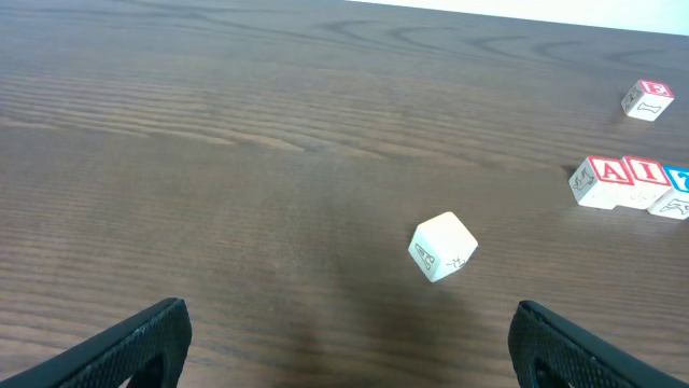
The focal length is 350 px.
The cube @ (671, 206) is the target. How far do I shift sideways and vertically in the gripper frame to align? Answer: The alignment correction needed for the cube @ (671, 206) in the end effector's frame is 26.8 cm to the right and 6.2 cm down.
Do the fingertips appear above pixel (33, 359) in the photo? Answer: Yes.
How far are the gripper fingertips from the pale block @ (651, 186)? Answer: The pale block @ (651, 186) sits 30.6 cm from the gripper's fingertips.
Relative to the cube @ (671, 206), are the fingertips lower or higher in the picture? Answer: In the picture, the fingertips appear lower than the cube @ (671, 206).
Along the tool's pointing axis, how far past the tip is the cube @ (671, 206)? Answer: Measured along the approach axis, the fingertips are short of the cube @ (671, 206) by 18.2 cm.
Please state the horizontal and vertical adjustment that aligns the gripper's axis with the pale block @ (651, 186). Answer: Aligning the claw with the pale block @ (651, 186) in the gripper frame takes 24.3 cm to the right and 4.4 cm down.
